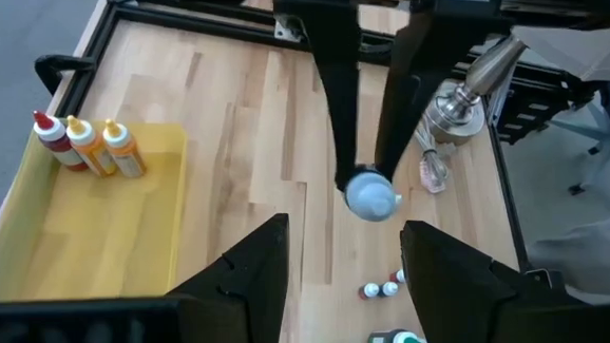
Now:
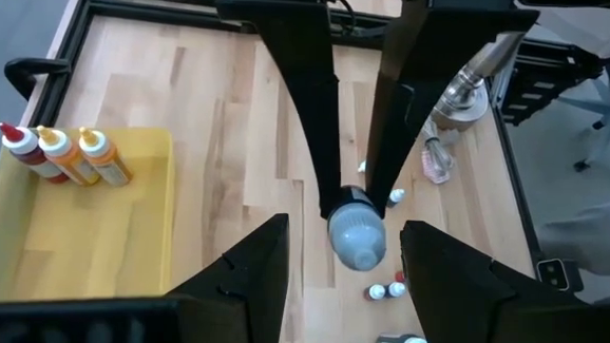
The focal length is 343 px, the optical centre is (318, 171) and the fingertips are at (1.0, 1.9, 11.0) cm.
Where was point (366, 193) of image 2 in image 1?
[377, 168]
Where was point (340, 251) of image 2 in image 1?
[356, 208]
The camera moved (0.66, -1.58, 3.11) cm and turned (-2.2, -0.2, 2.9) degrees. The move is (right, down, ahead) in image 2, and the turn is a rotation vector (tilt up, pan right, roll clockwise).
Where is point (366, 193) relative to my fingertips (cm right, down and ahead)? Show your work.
Same point in image 1: (377, 168)
Lens distortion: small
With the camera's turn undone = (377, 168) rotated by (2.2, 0.2, -2.9) degrees = (378, 152)
Parallax in y = 152 - 193 = -41 px
Pixels from centre = 152 - 171 = -19 px
Depth = (focal length · move down - pixels from centre · move ahead) / parallax = (343 · (-1.58) - (-19) · 3.11) / (-41) = (-541.94 - (-59.09)) / (-41) = -482.85 / (-41) = 11.8 cm
Right of the camera = (x - centre x) · depth / focal length = (366 - 318) · 11.8 / 343 = 1.7 cm
Down from the camera = (y - centre y) · depth / focal length = (193 - 171) · 11.8 / 343 = 0.8 cm
From the fingertips = (right, down, depth) - fingertips = (1.7, 0.8, 11.8) - (1.0, 1.9, 11.0) = (0.7, -1.1, 0.8) cm
Is that point where the fingertips would close? maybe
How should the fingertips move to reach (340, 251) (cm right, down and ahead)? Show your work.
Same point in image 1: (356, 208)
Lens distortion: small
With the camera's turn undone = (356, 208) rotated by (2.2, 0.2, -2.9) degrees = (359, 193)
Parallax in y = 193 - 251 = -58 px
Pixels from centre = 193 - 171 = 22 px
Depth = (focal length · move down - pixels from centre · move ahead) / parallax = (343 · (-1.58) - 22 · 3.11) / (-58) = (-541.94 - 68.42) / (-58) = -610.36 / (-58) = 10.5 cm
Right of the camera = (x - centre x) · depth / focal length = (340 - 318) · 10.5 / 343 = 0.7 cm
Down from the camera = (y - centre y) · depth / focal length = (251 - 171) · 10.5 / 343 = 2.4 cm
From the fingertips = (right, down, depth) - fingertips = (0.7, 2.4, 10.5) - (1.0, 1.9, 11.0) = (-0.3, 0.5, -0.5) cm
Is that point where the fingertips would close? yes
